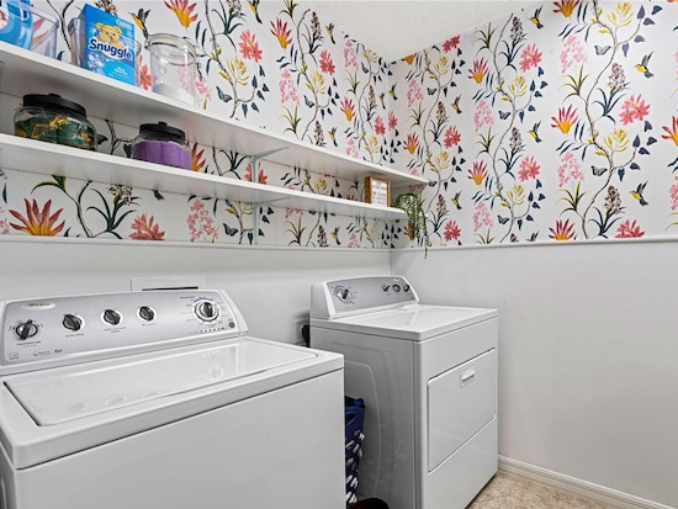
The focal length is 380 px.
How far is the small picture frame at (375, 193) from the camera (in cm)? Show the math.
Opposite edges: (377, 177), (377, 205)
True span ≈ 15.5 cm
Apparent span = 205 − 177 = 28 px
Depth = focal length × true span ÷ apparent span = 380 × 15.5 ÷ 28 = 210.4 cm
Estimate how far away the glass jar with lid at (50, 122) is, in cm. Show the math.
Opposite edges: (13, 117), (96, 133)
True span ≈ 22.8 cm
Apparent span = √((96 − 13)² + (133 − 117)²) = 85 px
Depth = focal length × true span ÷ apparent span = 380 × 22.8 ÷ 85 = 101.9 cm
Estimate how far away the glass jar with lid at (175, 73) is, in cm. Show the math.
Opposite edges: (173, 34), (173, 99)
True span ≈ 22.8 cm
Apparent span = 99 − 34 = 65 px
Depth = focal length × true span ÷ apparent span = 380 × 22.8 ÷ 65 = 133.3 cm
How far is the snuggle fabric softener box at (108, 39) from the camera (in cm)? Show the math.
Opposite edges: (83, 5), (136, 85)
True span ≈ 28.1 cm
Apparent span = √((136 − 83)² + (85 − 5)²) = 96 px
Depth = focal length × true span ÷ apparent span = 380 × 28.1 ÷ 96 = 111.2 cm
